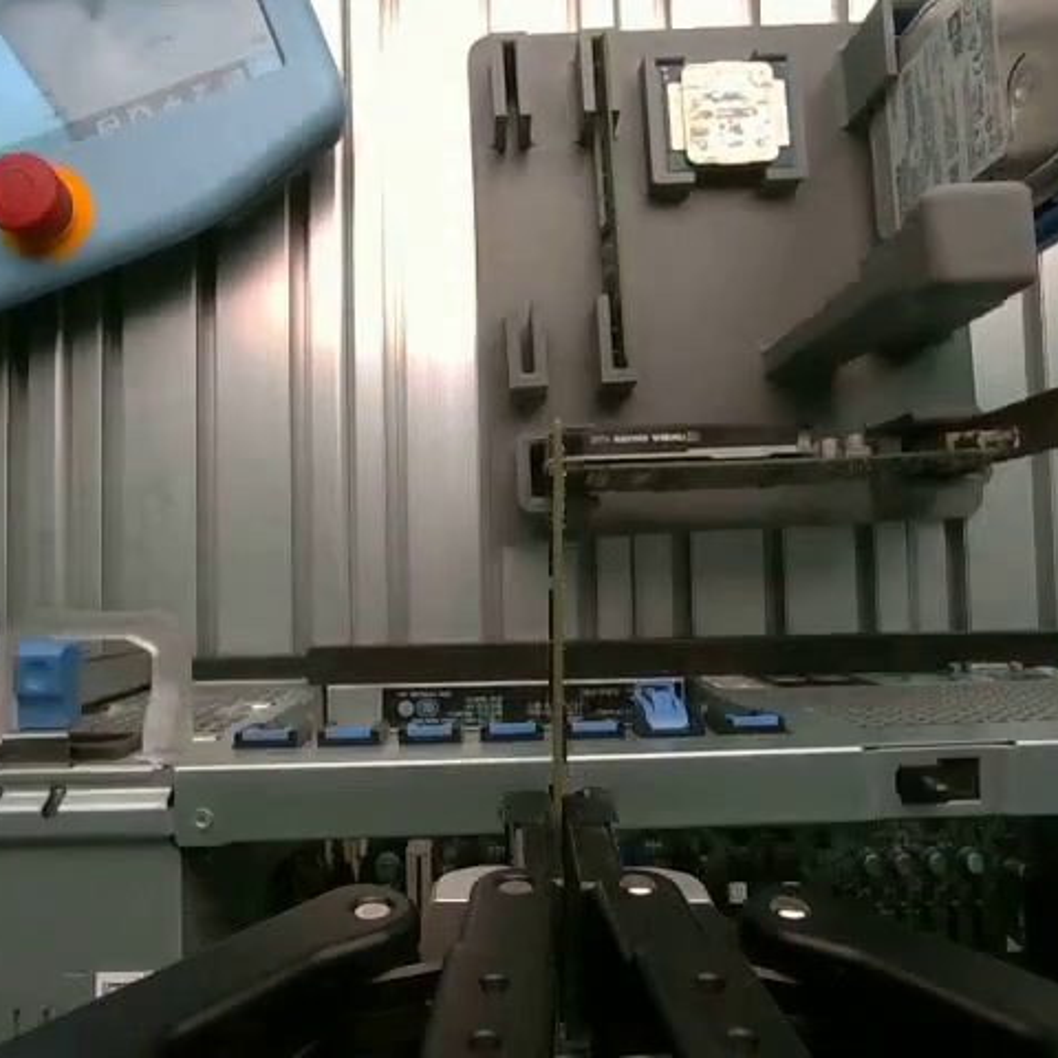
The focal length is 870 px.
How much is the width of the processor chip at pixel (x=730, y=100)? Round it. 4 cm
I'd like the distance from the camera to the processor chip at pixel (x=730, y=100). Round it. 36 cm
